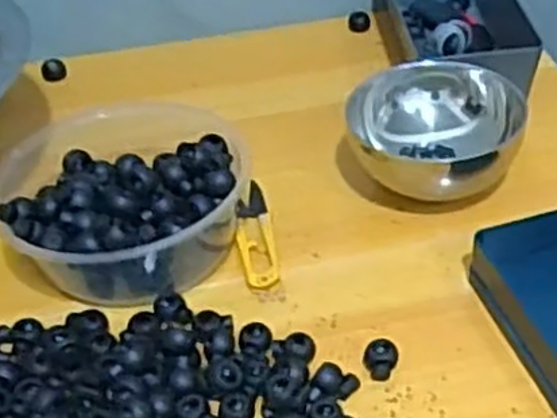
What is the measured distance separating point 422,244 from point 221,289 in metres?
0.12

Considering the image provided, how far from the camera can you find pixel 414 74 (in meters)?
0.56

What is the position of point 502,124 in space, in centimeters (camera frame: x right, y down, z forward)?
(13.9, -5.3, 55.8)

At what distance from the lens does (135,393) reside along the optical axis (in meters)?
0.45

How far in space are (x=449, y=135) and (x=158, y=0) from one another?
0.28 metres

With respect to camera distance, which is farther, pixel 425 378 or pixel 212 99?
pixel 212 99

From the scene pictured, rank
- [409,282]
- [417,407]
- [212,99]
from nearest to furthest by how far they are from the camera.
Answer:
[417,407]
[409,282]
[212,99]

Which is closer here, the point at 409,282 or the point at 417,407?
the point at 417,407

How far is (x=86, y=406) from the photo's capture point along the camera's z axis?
17.84 inches

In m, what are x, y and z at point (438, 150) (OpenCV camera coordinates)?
(0.102, -0.038, 0.575)

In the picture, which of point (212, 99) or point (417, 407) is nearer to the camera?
point (417, 407)

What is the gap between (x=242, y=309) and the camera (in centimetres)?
50.8

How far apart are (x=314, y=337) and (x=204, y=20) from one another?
34.7cm

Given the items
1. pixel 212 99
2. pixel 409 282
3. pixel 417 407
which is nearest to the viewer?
pixel 417 407

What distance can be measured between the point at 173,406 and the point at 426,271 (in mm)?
167

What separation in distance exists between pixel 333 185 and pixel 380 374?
0.543 feet

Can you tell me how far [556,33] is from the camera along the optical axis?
80.3 cm

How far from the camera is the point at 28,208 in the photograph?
0.51 m

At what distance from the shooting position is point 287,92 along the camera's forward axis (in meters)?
0.69

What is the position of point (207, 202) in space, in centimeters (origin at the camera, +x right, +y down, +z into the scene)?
(-3.8, -0.3, 50.9)

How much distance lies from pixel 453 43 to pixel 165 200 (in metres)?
0.27

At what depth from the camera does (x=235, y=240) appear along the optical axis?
54.9cm

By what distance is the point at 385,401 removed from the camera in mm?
450
